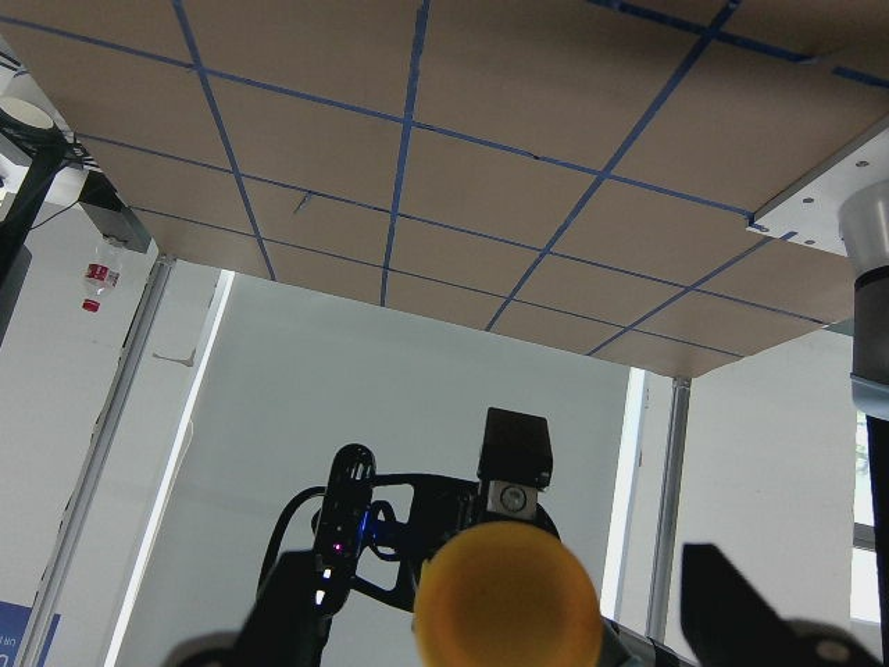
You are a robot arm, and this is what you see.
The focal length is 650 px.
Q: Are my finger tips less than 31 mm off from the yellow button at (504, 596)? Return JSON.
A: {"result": true}
